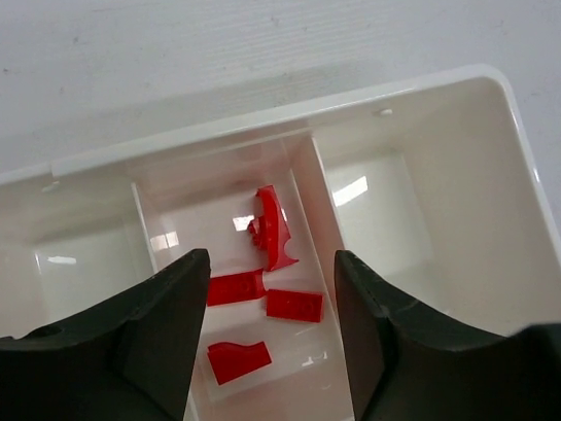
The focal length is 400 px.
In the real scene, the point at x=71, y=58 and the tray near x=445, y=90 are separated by 9 inches, point to point.
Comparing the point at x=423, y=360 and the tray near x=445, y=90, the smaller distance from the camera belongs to the point at x=423, y=360.
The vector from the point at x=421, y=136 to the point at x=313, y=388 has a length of 7 inches.
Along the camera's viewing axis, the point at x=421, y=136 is 9 inches out.
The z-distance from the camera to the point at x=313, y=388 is 10 inches.
